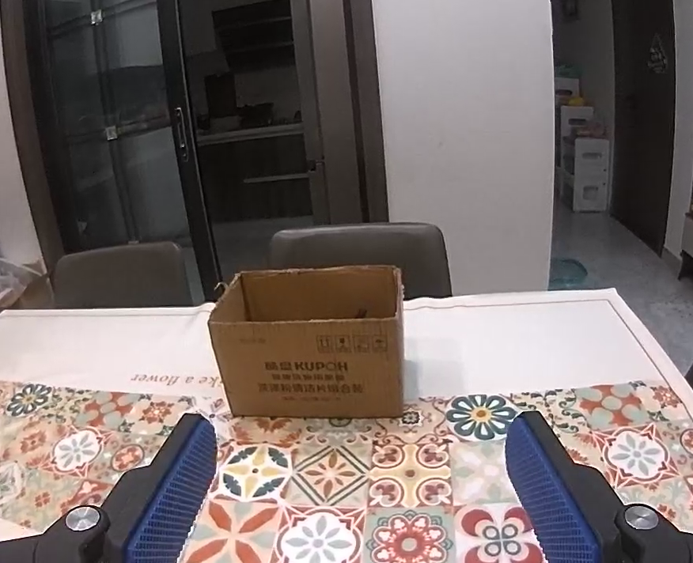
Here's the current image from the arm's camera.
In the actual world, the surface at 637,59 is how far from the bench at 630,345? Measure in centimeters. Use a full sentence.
The segment joining the surface at 637,59 and the bench at 630,345 has a length of 304.7 cm.
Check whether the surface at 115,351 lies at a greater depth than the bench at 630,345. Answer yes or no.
yes
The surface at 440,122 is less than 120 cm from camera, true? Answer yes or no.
no
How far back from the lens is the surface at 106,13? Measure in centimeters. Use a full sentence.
The camera is separated from the surface at 106,13 by 156.9 cm.
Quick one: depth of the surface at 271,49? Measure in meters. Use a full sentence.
Measured from the camera, the surface at 271,49 is 3.505 m away.
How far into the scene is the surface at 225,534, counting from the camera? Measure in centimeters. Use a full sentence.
The surface at 225,534 has a depth from the camera of 45.1 cm.
